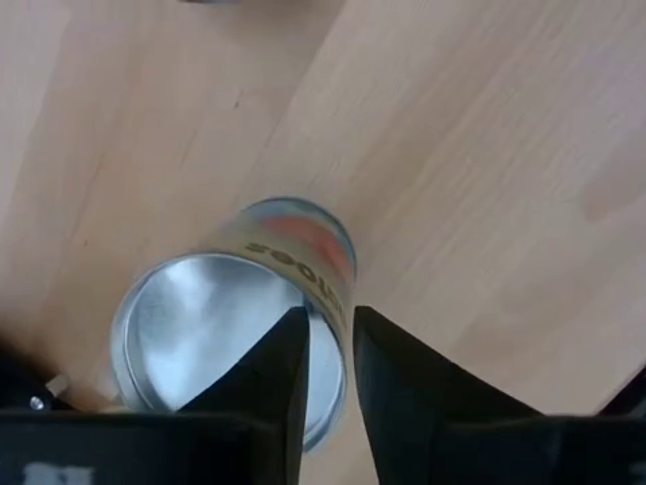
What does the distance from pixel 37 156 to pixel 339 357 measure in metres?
0.248

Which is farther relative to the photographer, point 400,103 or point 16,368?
point 16,368

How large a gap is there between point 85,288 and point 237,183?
12.9 cm

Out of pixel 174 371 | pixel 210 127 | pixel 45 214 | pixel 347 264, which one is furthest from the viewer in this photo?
pixel 45 214

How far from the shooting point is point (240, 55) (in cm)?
23.4

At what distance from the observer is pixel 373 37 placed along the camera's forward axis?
0.607 ft

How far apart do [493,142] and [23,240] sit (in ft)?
0.939

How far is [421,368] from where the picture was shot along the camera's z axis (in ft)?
0.241

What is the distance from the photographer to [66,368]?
0.970 feet

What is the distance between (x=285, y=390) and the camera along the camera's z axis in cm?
6.4

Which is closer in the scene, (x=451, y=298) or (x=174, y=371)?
(x=174, y=371)

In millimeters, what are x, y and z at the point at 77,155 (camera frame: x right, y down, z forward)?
(-151, -53, 255)

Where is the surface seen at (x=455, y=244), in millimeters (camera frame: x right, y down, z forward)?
(60, 1, 206)

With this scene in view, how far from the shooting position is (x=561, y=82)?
0.184m

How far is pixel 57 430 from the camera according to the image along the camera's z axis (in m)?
0.033

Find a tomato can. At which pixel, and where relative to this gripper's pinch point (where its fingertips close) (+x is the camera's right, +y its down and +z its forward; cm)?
[225,337], offset (-2.9, 0.7, 1.4)

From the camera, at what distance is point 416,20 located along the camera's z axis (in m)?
0.182

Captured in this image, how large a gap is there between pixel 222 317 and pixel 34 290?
0.762 ft
